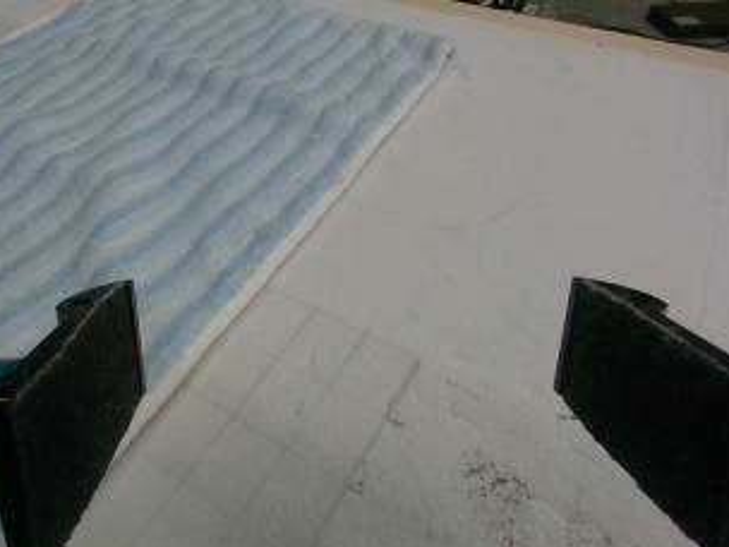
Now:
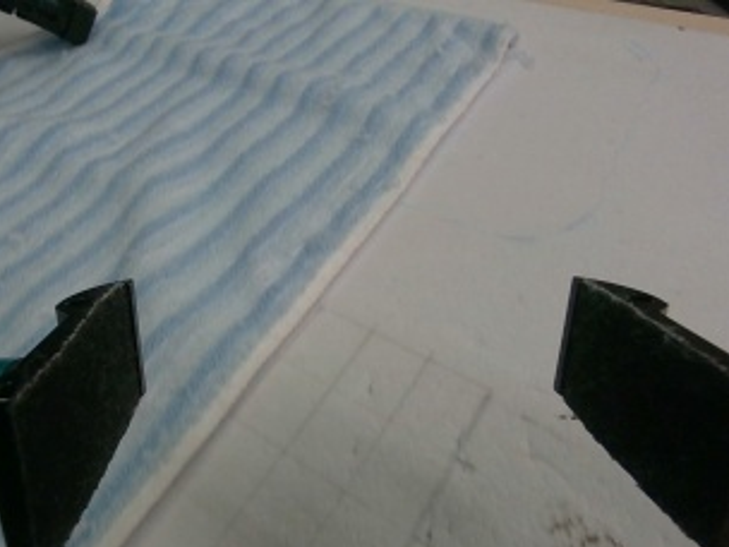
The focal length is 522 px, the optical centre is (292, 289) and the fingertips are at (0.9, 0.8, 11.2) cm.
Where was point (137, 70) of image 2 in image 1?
[99, 73]
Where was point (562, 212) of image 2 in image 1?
[489, 205]
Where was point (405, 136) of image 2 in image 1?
[350, 136]
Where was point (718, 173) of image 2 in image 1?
[627, 173]
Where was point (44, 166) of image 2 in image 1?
[6, 161]
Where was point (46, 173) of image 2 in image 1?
[8, 168]
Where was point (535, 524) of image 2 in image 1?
[454, 470]
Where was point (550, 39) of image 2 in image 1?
[485, 51]
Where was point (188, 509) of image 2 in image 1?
[144, 468]
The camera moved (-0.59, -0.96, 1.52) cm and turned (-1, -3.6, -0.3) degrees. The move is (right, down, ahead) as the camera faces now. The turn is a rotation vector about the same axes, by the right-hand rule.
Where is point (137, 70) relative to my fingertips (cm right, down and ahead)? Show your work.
Match in image 1: (99, 73)
Lens distortion: small
Without the rotation = (99, 73) rotated by (1, 3.6, 0.3) degrees = (135, 66)
Parallax in y = 66 - 70 = -4 px, too small to triangulate
Estimated depth ~ 29.4 cm
Right of the camera = (x - centre x) * depth / focal length = (137 - 292) * 29.4 / 522 = -8.7 cm
Down from the camera = (y - centre y) * depth / focal length = (70 - 289) * 29.4 / 522 = -12.3 cm
Offset = (right, down, depth) - fingertips = (-8.7, -12.3, 29.4) - (0.9, 0.8, 11.2) = (-9.6, -13.1, 18.2) cm
If I closed now, would that point be between the fingertips? no
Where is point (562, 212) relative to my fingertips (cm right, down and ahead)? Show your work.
Match in image 1: (489, 205)
Lens distortion: small
Without the rotation = (489, 205) rotated by (1, 3.6, 0.3) degrees = (529, 194)
Parallax in x = 529 - 562 = -33 px
Pixels from centre = 529 - 292 = 237 px
Depth = (focal length * move right - pixels from centre * move ahead) / parallax = (522 * (-0.59) - 237 * 1.52) / (-33) = (-307.98 - 360.24) / (-33) = -668.22 / (-33) = 20.2 cm
Right of the camera = (x - centre x) * depth / focal length = (562 - 292) * 20.2 / 522 = 10.4 cm
Down from the camera = (y - centre y) * depth / focal length = (212 - 289) * 20.2 / 522 = -3.0 cm
Offset = (right, down, depth) - fingertips = (10.4, -3.0, 20.2) - (0.9, 0.8, 11.2) = (9.5, -3.8, 9.0) cm
If I closed now, would that point be between the fingertips? no
